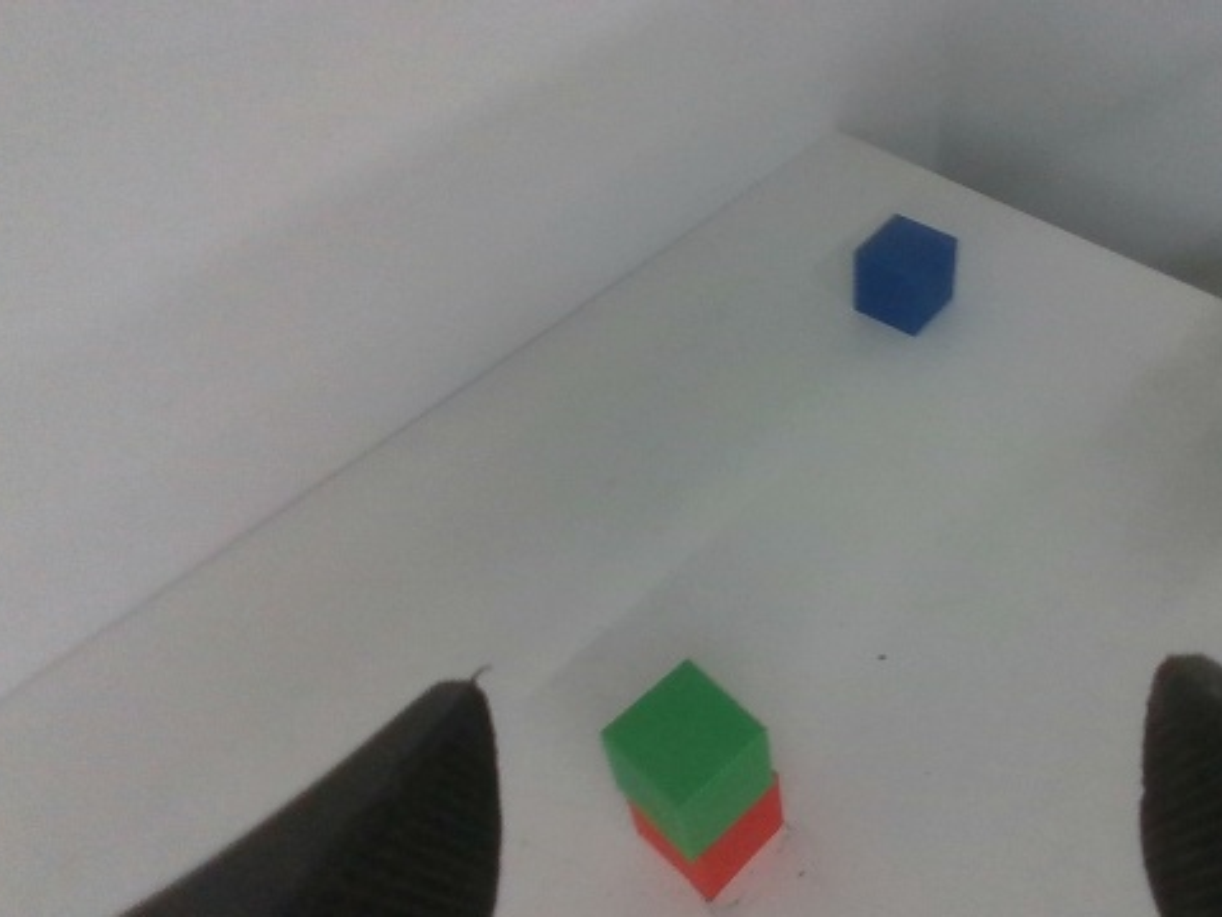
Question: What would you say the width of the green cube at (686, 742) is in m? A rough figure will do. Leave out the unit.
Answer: 0.07

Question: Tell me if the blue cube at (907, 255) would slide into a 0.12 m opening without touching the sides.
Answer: yep

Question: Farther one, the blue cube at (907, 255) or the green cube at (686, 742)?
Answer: blue cube

